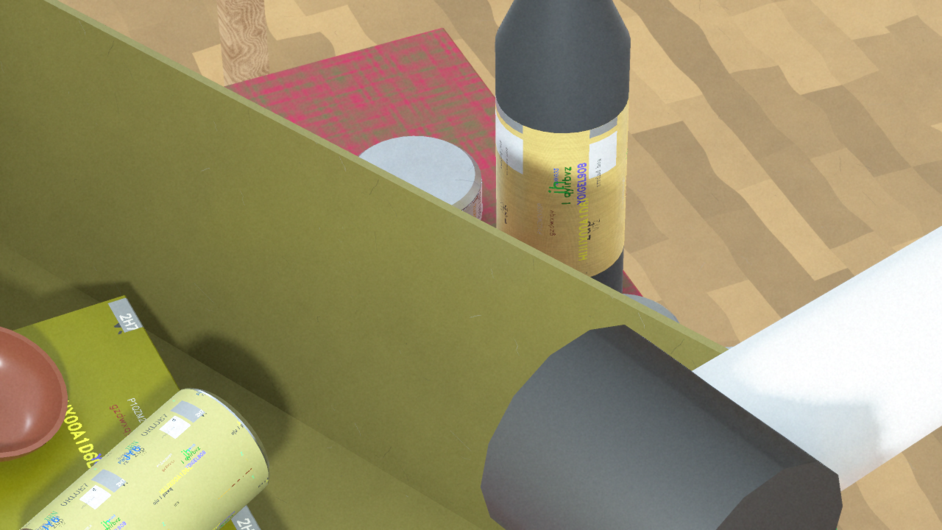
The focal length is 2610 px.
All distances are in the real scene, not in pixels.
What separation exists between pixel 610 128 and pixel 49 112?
322 mm

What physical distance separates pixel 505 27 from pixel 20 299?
0.353m

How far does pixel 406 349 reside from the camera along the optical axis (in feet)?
4.550

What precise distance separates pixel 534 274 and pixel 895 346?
47.9 centimetres

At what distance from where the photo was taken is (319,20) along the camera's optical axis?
118.06 inches

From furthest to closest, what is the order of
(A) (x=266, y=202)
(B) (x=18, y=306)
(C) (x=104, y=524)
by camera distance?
(B) (x=18, y=306), (A) (x=266, y=202), (C) (x=104, y=524)

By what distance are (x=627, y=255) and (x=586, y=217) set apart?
1.184m

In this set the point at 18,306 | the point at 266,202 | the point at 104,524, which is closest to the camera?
the point at 104,524

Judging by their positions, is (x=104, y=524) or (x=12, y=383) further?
(x=12, y=383)

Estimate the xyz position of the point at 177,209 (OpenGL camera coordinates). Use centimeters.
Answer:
(-16.4, 3.1, -146.3)

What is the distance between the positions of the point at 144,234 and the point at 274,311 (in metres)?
0.102

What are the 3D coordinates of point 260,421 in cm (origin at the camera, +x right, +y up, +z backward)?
(-12.0, -9.0, -149.7)

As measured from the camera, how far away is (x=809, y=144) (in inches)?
110.79

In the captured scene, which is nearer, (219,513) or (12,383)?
(219,513)

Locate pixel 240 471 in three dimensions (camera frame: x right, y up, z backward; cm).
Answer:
(-11.5, -10.3, -130.5)

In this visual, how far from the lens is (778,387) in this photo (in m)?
0.784

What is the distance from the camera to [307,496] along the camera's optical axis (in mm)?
1452

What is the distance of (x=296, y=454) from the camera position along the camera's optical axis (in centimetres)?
147.7

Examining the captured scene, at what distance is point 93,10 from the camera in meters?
3.019

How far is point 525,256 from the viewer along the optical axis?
1277mm

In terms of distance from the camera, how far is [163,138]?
1.434 meters

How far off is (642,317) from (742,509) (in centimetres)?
51.0
